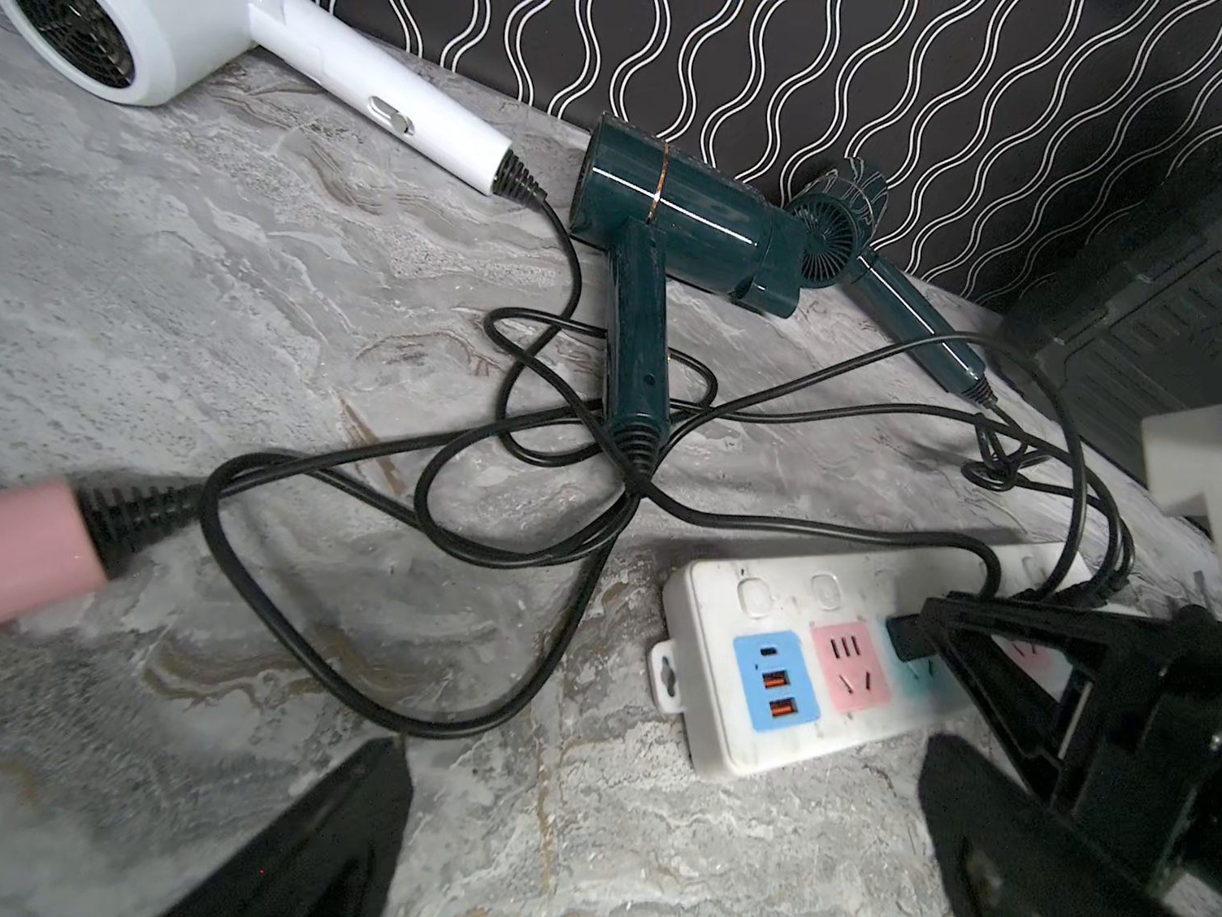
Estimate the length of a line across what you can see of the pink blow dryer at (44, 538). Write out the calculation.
Physical size ≈ 3.1 cm
Edge pixels: (34, 486), (56, 602)
Size in the image = √((56 − 34)² + (602 − 486)²) = 118 px
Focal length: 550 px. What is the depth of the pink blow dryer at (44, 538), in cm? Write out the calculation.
Depth = focal length × physical size / size in the image = 550 × 3.1 / 118 = 14.4 cm
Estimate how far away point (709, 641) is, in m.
0.218
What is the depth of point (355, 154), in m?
0.303
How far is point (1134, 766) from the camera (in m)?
0.162
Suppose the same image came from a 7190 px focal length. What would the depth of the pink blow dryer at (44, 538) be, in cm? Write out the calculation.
Depth = focal length × physical size / size in the image = 7190 × 3.1 / 118 = 188.9 cm
